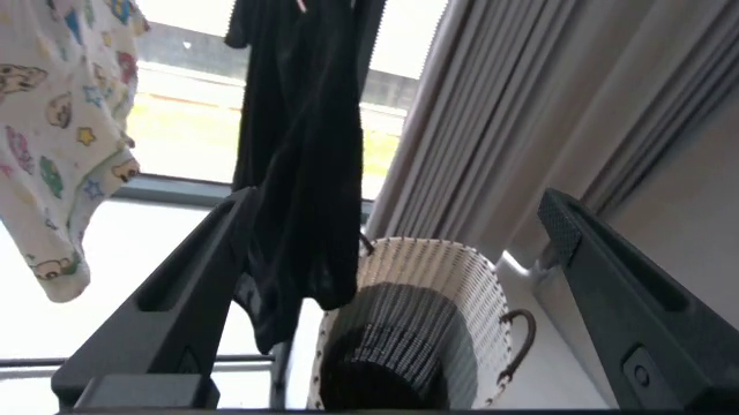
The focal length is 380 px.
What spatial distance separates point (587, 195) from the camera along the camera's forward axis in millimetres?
1400

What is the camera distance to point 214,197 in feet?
4.81
